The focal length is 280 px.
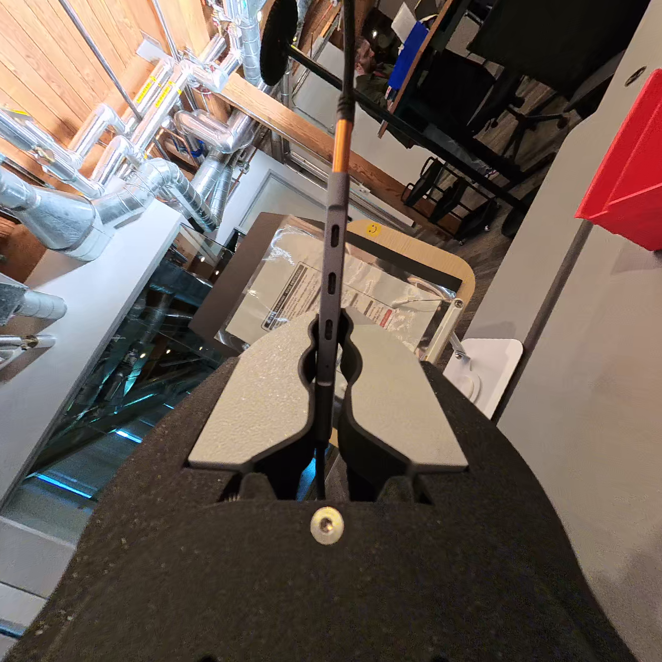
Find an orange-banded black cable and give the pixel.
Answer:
(342,143)

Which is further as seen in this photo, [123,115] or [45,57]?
[123,115]

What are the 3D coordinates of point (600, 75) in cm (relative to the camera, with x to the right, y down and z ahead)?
(78.9, -74.9, 81.4)

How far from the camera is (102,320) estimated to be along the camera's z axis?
7.938 feet

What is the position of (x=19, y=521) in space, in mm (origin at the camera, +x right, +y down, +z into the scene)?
(-2641, 1612, 2354)

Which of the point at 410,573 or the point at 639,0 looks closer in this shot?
the point at 410,573

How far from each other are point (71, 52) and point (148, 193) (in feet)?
3.419

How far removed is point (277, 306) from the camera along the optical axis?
0.453 meters

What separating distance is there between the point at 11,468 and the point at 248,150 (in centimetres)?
420.5

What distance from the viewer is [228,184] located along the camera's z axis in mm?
3423

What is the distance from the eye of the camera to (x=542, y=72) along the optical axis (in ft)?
3.211

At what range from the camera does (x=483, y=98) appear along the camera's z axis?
7.974 feet

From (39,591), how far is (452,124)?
4848mm

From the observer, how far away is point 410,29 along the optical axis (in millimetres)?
1777

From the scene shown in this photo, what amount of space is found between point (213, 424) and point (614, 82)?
3.501ft

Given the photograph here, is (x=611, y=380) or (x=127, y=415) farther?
(x=127, y=415)

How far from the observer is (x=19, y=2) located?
1.705m

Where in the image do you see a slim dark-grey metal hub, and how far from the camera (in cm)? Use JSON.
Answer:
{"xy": [332, 279], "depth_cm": 11.0}

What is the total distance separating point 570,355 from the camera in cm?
36.1
